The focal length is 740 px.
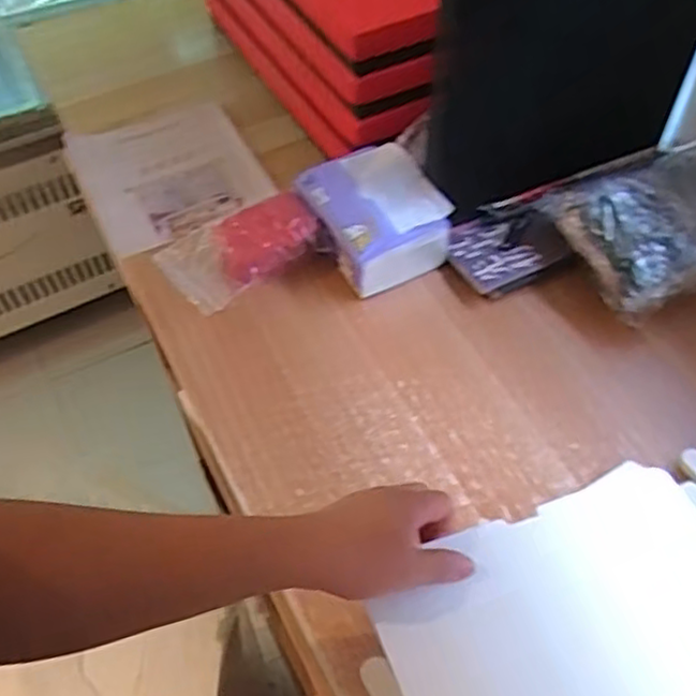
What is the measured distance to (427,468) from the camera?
23.87 inches

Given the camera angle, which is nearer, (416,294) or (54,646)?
(54,646)

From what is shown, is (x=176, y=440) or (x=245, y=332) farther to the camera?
(x=176, y=440)

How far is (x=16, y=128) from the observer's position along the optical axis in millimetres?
1284

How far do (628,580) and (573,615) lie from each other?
0.048 meters

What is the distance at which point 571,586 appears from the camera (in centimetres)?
46.1

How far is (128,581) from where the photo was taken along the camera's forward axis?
1.267 ft

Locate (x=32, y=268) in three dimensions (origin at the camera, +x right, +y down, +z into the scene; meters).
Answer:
(-0.619, -0.153, 1.494)

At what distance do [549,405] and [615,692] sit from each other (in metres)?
0.264

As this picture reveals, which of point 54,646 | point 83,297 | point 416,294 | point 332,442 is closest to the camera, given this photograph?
point 54,646

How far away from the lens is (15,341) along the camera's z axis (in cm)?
158.2

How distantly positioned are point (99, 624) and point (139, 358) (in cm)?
128.6

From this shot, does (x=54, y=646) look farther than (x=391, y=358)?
No

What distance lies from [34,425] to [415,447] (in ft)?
3.942

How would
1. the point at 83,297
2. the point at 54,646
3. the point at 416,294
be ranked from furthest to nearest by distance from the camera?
the point at 83,297
the point at 416,294
the point at 54,646

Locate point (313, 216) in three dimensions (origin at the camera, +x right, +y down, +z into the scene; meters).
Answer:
(-0.032, -0.126, 0.724)

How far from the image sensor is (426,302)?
714 millimetres

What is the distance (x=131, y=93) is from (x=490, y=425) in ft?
2.366

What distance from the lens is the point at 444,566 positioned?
1.498ft

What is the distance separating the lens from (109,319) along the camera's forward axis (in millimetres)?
1626

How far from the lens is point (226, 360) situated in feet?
2.147

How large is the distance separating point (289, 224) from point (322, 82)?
38.6 centimetres

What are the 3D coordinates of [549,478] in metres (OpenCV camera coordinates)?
(0.168, 0.109, 0.601)
